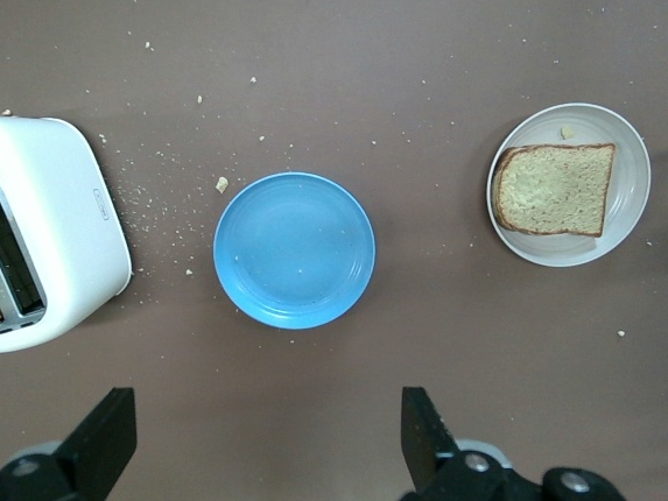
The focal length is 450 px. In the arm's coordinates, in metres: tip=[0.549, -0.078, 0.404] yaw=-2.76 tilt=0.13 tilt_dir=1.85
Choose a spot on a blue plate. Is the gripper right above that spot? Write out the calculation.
Blue plate: pixel (293, 249)
Spot straight below the gripper: (294, 207)
Offset right in the picture ≈ -0.004 m
Offset up in the picture ≈ -0.055 m
Picture right, in the arm's axes = (cos(yaw), sin(yaw)) = (cos(-2.76), sin(-2.76)) = (-0.928, -0.372)
Picture up, in the arm's axes = (-sin(yaw), cos(yaw)) = (0.372, -0.928)
Move = offset right × picture right + offset up × picture up = -0.004 × (-0.928, -0.372) + (-0.055) × (0.372, -0.928) = (-0.017, 0.053) m
Target = tip + move = (0.549, -0.078) + (-0.017, 0.053) = (0.532, -0.025) m
Length of the move = √((-0.017)² + 0.053²) = 0.056 m
Lined up (within 0.02 m)? 0.056 ≥ 0.02, so no
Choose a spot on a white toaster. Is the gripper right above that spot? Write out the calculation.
White toaster: pixel (63, 210)
Spot straight below the gripper: (294, 207)
Offset right in the picture ≈ -0.224 m
Offset up in the picture ≈ 0.021 m
Picture right, in the arm's axes = (cos(yaw), sin(yaw)) = (cos(-2.76), sin(-2.76)) = (-0.928, -0.372)
Picture up, in the arm's axes = (-sin(yaw), cos(yaw)) = (0.372, -0.928)
Move = offset right × picture right + offset up × picture up = -0.224 × (-0.928, -0.372) + 0.021 × (0.372, -0.928) = (0.216, 0.064) m
Target = tip + move = (0.549, -0.078) + (0.216, 0.064) = (0.765, -0.014) m
Length of the move = √(0.216² + 0.064²) = 0.225 m
Lined up (within 0.02 m)? 0.225 ≥ 0.02, so no
